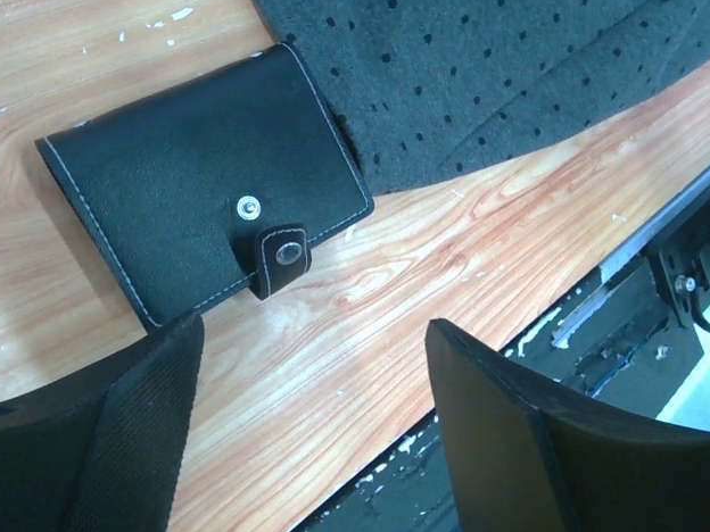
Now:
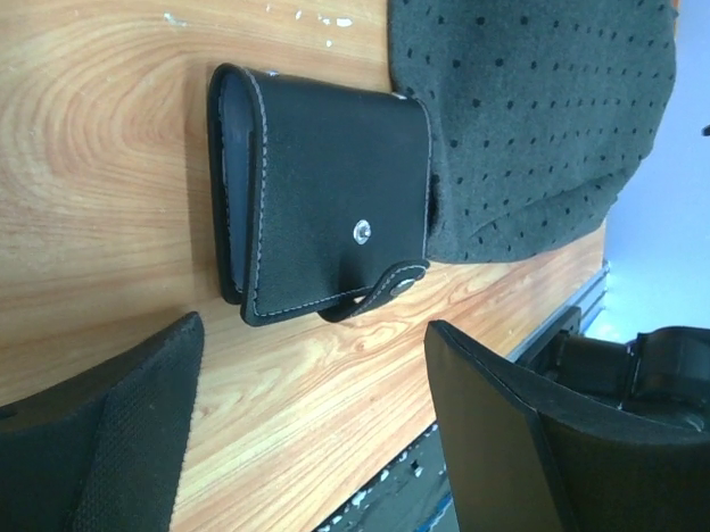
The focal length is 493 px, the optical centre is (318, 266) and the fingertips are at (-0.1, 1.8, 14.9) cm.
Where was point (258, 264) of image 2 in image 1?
[132, 287]
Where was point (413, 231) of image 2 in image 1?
[330, 180]
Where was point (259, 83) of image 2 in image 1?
[59, 147]
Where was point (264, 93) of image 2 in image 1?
[65, 156]
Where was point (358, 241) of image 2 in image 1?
[247, 217]
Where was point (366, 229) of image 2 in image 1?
[252, 203]
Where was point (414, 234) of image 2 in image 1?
[334, 182]
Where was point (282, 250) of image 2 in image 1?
[152, 266]
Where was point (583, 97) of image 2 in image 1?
out of view
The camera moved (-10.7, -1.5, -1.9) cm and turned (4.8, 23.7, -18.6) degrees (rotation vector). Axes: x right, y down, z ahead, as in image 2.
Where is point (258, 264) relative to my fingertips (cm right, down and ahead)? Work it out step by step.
Match in image 1: (132, 287)
Lens distortion: small
Corrected for the turn = (132, 287) rotated by (-4.8, -23.7, 18.6) degrees = (-164, 222)
Parallax in x = -164 - 258 = -422 px
Pixels from centre = -164 - 318 = -482 px
Depth = (focal length * move right - pixels from centre * move ahead) / parallax = (493 * (-10.7) - (-482) * (-1.9)) / (-422) = (-5275.1 - 915.8) / (-422) = -6190.9 / (-422) = 14.7 cm
Right of the camera = (x - centre x) * depth / focal length = (258 - 318) * 14.7 / 493 = -1.8 cm
Down from the camera = (y - centre y) * depth / focal length = (264 - 266) * 14.7 / 493 = -0.1 cm
From the fingertips = (right, down, depth) - fingertips = (-1.8, -0.1, 14.7) - (-0.1, 1.8, 14.9) = (-1.7, -1.9, -0.2) cm
Between the fingers? maybe
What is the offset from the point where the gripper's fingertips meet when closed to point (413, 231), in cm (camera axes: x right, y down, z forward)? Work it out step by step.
Match in image 1: (330, 180)
Lens distortion: small
Corrected for the turn = (330, 180) rotated by (-4.8, -23.7, 18.6) degrees = (143, 192)
Parallax in x = 143 - 413 = -270 px
Pixels from centre = 143 - 318 = -175 px
Depth = (focal length * move right - pixels from centre * move ahead) / parallax = (493 * (-10.7) - (-175) * (-1.9)) / (-270) = (-5275.1 - 332.5) / (-270) = -5607.6 / (-270) = 20.8 cm
Right of the camera = (x - centre x) * depth / focal length = (413 - 318) * 20.8 / 493 = 4.0 cm
Down from the camera = (y - centre y) * depth / focal length = (231 - 266) * 20.8 / 493 = -1.5 cm
From the fingertips = (right, down, depth) - fingertips = (4.0, -1.5, 20.8) - (-0.1, 1.8, 14.9) = (4.1, -3.3, 5.9) cm
Between the fingers? no
